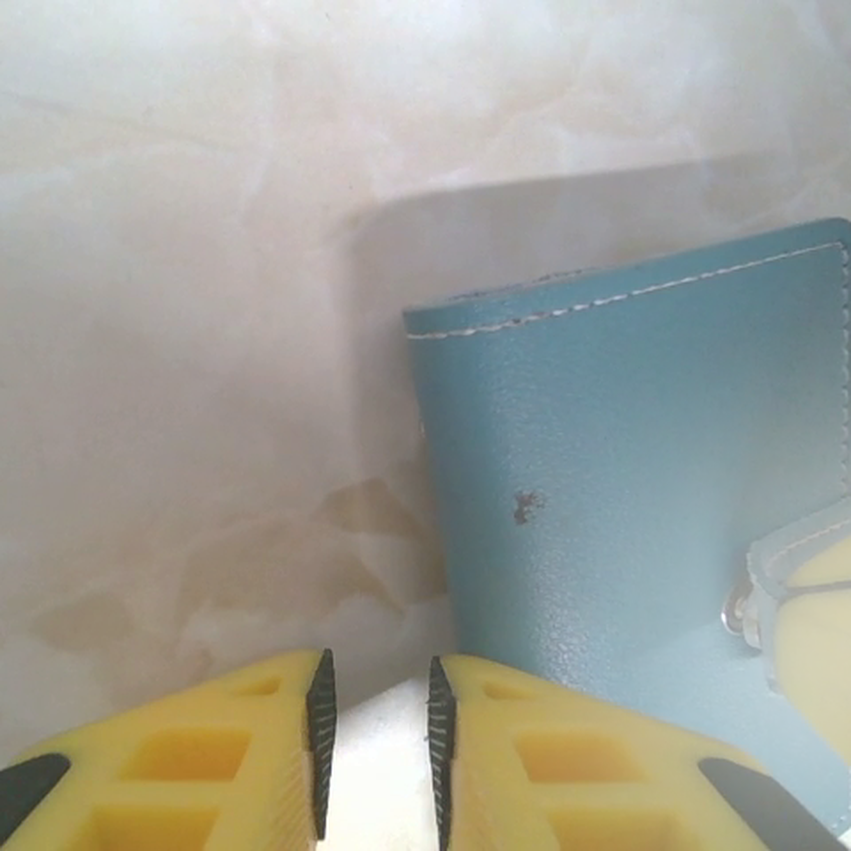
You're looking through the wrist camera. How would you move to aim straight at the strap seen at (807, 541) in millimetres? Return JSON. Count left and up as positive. {"left_mm": -59, "up_mm": 15}
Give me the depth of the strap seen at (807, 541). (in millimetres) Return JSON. {"result_mm": 97}
